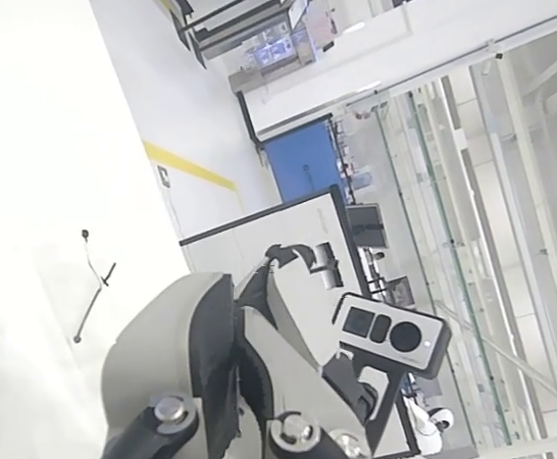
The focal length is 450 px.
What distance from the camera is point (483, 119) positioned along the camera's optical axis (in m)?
4.297

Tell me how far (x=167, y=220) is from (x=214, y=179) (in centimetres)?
193.4

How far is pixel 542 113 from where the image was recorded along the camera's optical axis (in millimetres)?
4106

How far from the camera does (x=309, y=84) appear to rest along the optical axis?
3.349m

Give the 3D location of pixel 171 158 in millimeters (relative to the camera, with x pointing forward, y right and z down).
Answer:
(2022, -483, -289)

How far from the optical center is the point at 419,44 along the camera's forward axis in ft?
10.550

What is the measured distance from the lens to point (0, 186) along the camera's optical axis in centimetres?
30.3

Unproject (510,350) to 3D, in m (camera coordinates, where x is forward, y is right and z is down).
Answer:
(4.278, 2.084, 1.158)

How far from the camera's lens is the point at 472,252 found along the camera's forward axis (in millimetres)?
4346

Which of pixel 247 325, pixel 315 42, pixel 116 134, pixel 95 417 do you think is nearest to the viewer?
pixel 247 325

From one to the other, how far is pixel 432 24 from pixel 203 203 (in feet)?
6.526

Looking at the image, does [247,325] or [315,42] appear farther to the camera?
[315,42]

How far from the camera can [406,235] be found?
445.0 cm

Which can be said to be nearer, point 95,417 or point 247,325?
point 247,325

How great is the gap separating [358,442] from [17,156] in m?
0.341

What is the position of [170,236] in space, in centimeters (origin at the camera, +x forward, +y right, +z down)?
(57.1, -14.0, 1.5)

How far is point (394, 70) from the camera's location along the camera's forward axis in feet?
10.664

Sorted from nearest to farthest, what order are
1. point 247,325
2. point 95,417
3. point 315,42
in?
point 247,325
point 95,417
point 315,42

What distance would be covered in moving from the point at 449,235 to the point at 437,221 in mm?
163

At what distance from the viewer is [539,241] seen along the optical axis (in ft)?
13.518

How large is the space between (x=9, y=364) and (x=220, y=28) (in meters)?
2.884

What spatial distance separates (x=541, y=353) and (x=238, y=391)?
486.0 centimetres

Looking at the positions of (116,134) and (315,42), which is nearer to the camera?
(116,134)
